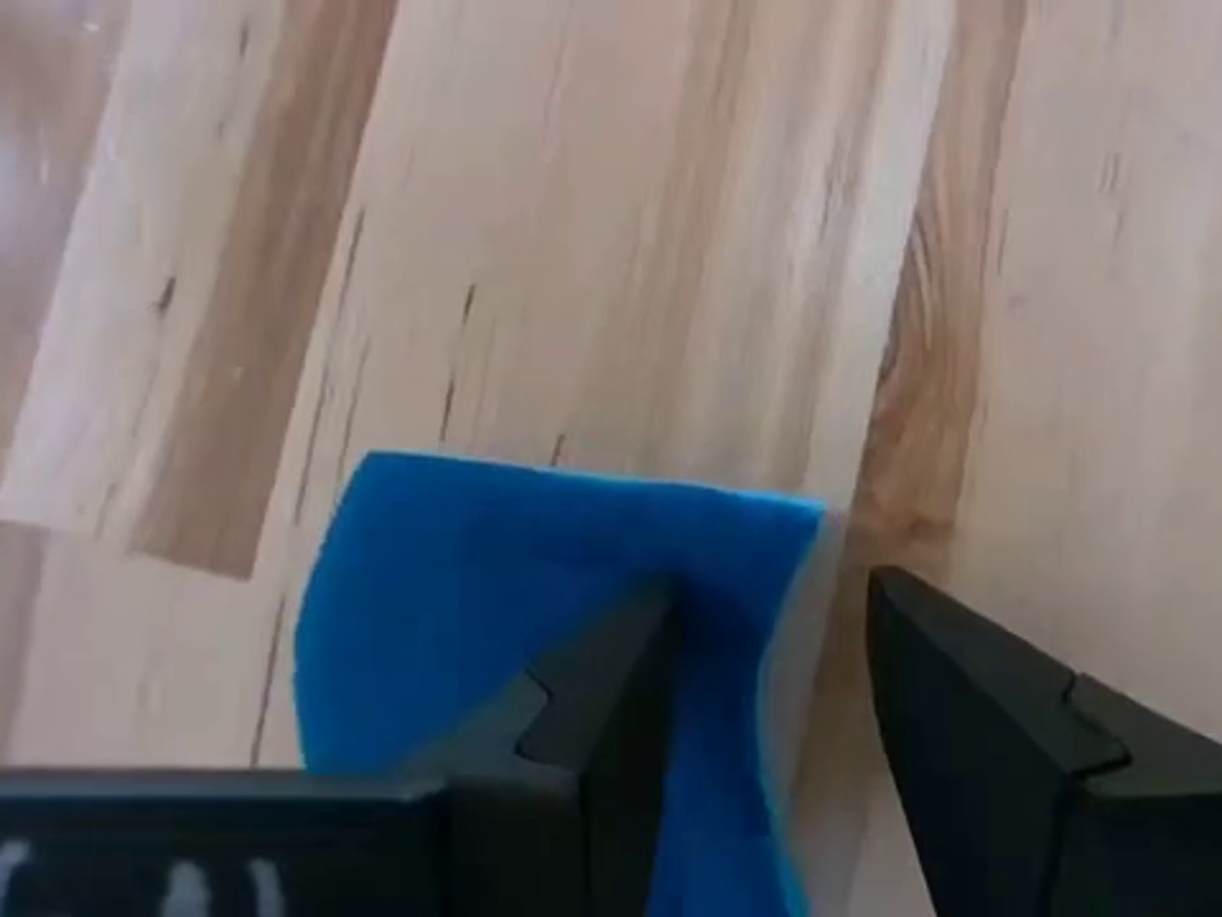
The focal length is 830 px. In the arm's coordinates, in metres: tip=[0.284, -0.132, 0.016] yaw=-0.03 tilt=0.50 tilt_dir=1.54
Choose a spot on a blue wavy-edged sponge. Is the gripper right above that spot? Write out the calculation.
Blue wavy-edged sponge: pixel (500, 587)
Spot straight below the gripper: (780, 607)
Gap right in the picture: about -0.039 m
Gap up in the picture: about 0.003 m
Picture right, in the arm's axes = (cos(yaw), sin(yaw)) = (cos(-0.03), sin(-0.03)) = (1.000, -0.030)
Picture up, in the arm's axes = (-sin(yaw), cos(yaw)) = (0.030, 1.000)
Move = gap right * picture right + gap up * picture up = -0.039 * (1.000, -0.030) + 0.003 * (0.030, 1.000) = (-0.039, 0.004) m
New position = tip + move = (0.284, -0.132) + (-0.039, 0.004) = (0.245, -0.128) m
Distance to move = sqrt((-0.039)^2 + 0.004^2) = 0.039 m
Lined up (within 0.02 m)? 0.039 >= 0.02, so no
